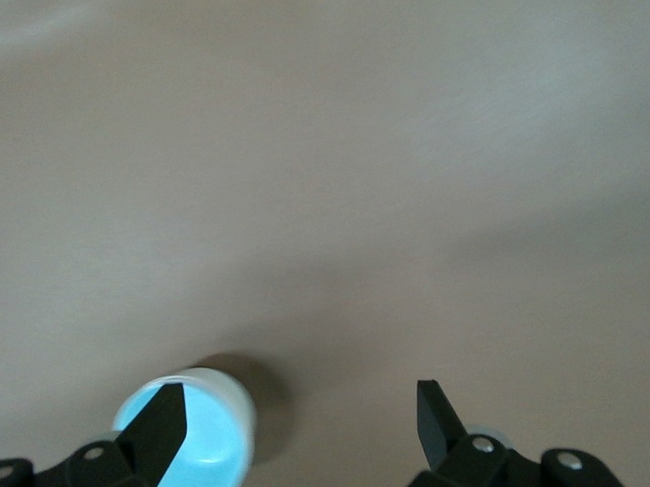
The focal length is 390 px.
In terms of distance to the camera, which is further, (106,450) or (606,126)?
(606,126)

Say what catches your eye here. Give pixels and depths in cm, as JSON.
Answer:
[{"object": "white bowl", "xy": [245, 420], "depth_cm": 33.1}]

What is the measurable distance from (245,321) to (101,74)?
0.267 m

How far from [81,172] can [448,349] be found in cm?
38.3

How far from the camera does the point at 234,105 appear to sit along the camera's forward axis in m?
0.357

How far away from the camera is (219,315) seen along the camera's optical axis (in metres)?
0.379

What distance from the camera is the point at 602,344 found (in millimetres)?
338

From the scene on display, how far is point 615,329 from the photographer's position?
0.335m

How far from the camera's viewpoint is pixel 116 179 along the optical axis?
0.371 metres

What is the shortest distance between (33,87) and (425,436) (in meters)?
0.448

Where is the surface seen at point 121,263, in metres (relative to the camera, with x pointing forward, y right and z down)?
(0.379, -0.200, 0.018)

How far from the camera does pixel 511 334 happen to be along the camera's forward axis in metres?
0.348

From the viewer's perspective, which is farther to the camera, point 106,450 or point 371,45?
point 371,45

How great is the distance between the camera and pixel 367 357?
369 millimetres

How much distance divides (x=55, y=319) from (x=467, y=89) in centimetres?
44.8

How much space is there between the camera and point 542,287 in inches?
13.36

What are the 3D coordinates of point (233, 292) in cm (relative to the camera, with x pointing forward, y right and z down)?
(37.7, -9.1, 4.6)

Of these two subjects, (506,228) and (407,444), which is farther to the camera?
(407,444)
